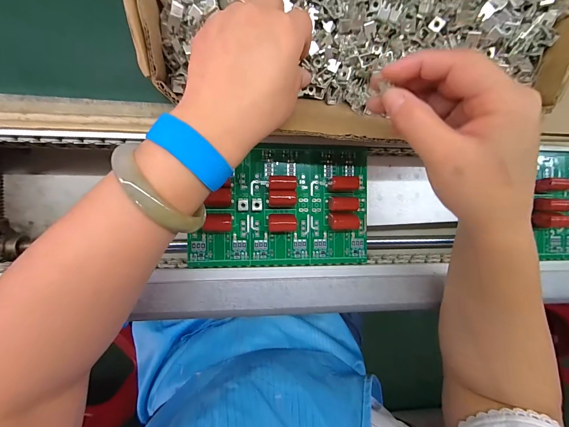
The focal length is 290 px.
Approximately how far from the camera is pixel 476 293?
0.230m

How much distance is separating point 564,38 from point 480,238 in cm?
19.9

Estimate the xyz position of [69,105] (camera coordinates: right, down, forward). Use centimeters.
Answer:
(-19.3, -9.8, 25.9)

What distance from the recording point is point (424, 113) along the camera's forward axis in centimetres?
17.2

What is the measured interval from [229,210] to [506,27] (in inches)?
11.42

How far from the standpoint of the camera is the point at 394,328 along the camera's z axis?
50.6 centimetres

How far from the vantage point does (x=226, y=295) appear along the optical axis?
279 mm

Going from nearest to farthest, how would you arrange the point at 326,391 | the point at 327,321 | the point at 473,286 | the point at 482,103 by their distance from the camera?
1. the point at 482,103
2. the point at 473,286
3. the point at 326,391
4. the point at 327,321

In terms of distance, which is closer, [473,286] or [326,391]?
[473,286]

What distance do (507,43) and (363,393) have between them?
340 millimetres

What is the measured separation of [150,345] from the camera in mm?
419

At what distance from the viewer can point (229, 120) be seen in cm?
17.1

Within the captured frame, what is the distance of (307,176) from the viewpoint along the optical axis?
29.8 cm

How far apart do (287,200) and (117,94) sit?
11.04 inches

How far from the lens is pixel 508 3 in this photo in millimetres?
235

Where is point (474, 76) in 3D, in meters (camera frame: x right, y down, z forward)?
(0.105, -0.075, 0.158)

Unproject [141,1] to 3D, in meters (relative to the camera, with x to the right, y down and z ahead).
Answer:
(-0.094, -0.138, 0.187)

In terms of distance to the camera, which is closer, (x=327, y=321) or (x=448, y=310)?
(x=448, y=310)

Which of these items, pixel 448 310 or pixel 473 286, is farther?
pixel 448 310

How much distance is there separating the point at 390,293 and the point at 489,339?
8.9 cm

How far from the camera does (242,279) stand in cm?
28.2

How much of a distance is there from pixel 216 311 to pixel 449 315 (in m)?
0.224

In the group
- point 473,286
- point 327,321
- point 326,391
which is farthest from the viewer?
point 327,321
